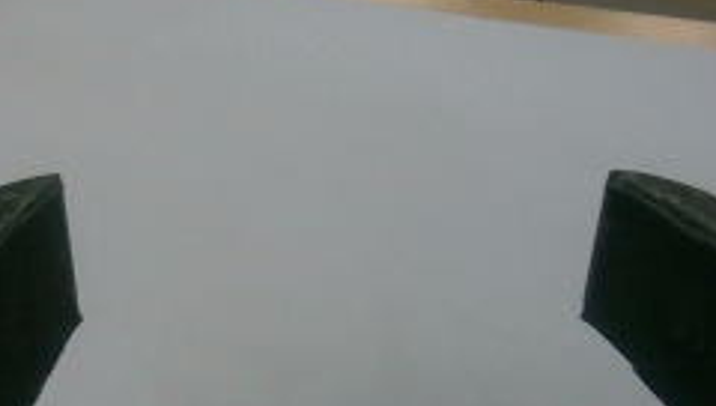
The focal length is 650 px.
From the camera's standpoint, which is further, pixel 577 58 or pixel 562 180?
pixel 577 58

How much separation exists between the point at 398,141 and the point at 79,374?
0.542 feet

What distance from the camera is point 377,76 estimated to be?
34.1 cm

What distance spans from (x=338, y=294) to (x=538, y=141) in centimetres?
12.7

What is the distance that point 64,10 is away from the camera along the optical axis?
1.358ft

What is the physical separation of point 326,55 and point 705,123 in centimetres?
18.5

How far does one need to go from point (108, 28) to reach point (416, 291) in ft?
0.929

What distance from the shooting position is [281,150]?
0.919ft

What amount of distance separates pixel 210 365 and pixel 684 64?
0.957 feet

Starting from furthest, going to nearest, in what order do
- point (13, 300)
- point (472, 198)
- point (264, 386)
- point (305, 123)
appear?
1. point (305, 123)
2. point (472, 198)
3. point (264, 386)
4. point (13, 300)

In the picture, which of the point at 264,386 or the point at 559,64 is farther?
the point at 559,64

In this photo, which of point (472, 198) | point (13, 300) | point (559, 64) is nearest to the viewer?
point (13, 300)

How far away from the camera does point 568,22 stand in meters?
0.452

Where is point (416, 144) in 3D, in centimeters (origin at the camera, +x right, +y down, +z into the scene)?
(2.4, -2.5, 28.5)

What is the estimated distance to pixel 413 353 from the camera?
0.625 feet

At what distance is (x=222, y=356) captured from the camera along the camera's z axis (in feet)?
0.613

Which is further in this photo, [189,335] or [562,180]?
[562,180]

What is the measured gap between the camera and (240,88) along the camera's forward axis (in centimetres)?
32.7

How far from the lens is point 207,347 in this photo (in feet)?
0.621

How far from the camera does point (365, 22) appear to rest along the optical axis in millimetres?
399

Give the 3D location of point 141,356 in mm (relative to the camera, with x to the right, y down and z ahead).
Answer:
(-64, 46, 185)

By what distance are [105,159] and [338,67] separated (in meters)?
0.136

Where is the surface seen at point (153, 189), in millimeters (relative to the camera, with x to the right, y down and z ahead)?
(-83, -5, 254)
